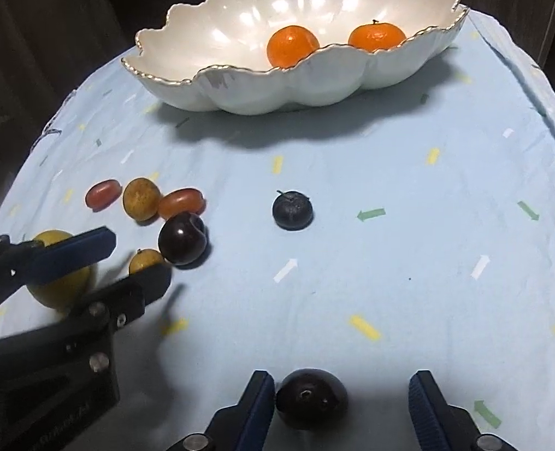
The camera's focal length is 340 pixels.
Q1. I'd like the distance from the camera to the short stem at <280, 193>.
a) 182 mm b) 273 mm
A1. a

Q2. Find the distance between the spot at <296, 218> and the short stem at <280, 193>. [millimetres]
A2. 18 mm

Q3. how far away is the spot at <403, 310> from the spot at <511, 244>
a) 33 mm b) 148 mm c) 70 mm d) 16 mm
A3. c

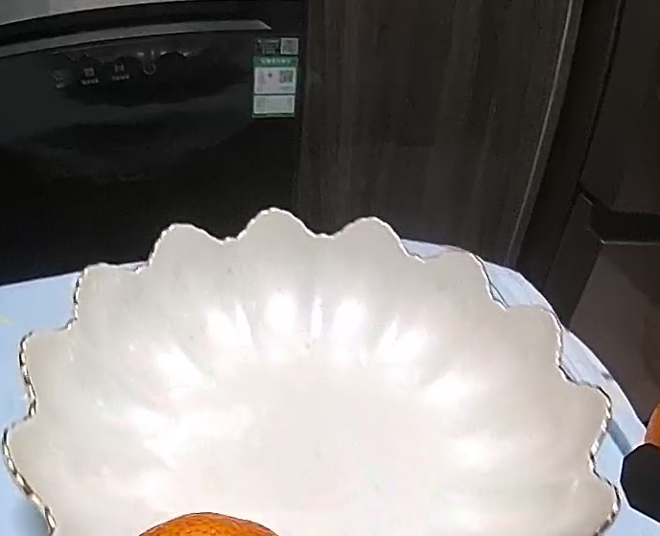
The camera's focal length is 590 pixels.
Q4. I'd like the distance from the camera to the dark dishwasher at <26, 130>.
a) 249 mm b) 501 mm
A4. b

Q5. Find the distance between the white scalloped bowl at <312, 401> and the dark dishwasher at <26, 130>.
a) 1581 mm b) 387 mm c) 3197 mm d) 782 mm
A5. b

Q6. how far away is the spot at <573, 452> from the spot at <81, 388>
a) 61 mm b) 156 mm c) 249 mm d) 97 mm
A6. c

